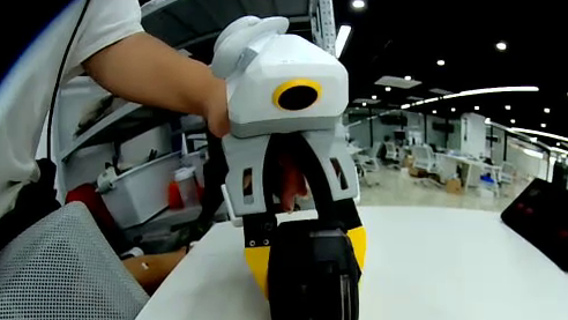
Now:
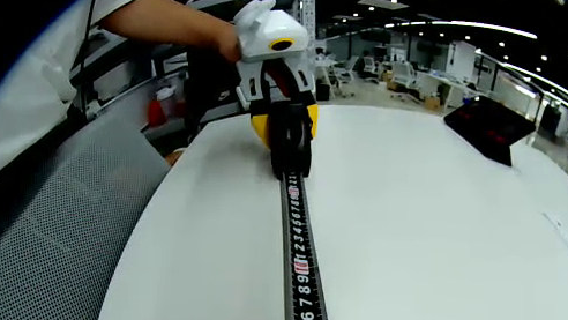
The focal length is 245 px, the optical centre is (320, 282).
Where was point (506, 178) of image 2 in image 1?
out of view
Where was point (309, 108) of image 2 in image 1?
[352, 234]
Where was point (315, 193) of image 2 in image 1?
out of view
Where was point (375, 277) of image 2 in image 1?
out of view
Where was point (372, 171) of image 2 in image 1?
out of view
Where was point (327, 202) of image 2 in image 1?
out of view
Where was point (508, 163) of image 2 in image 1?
out of view
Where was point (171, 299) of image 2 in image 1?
out of view
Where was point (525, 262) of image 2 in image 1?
out of view
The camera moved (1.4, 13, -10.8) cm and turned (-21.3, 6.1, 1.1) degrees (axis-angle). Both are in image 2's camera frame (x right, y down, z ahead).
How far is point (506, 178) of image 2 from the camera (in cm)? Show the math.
Match in image 1: out of view, so can't triangulate
Depth ≈ 29.3 cm
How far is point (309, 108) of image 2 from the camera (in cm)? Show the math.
Match in image 1: (352, 234)
Lens distortion: too large to triangulate
Depth ≈ 25.2 cm
